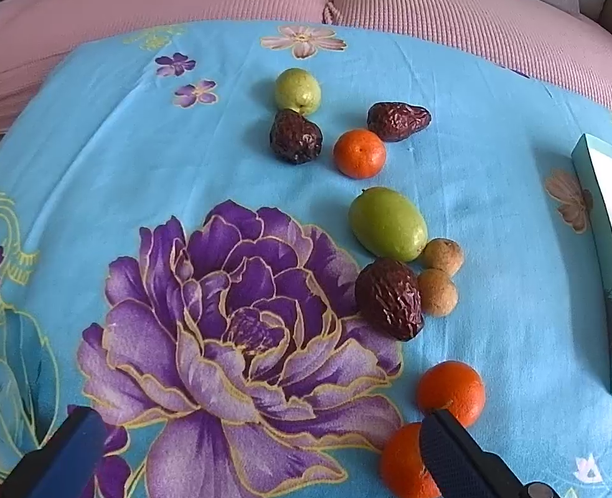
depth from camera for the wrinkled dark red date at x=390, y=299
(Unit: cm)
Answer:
Roughly 19.0 centimetres.
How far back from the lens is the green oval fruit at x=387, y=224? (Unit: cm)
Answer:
Somewhere near 21.5 centimetres.
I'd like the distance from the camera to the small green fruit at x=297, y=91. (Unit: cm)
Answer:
About 28.6 centimetres.
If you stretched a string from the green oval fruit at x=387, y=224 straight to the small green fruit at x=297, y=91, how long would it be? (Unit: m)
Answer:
Around 0.141 metres, point to point.
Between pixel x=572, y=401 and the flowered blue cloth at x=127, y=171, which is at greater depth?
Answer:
My answer is the flowered blue cloth at x=127, y=171.
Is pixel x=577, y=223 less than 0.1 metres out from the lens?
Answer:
No.
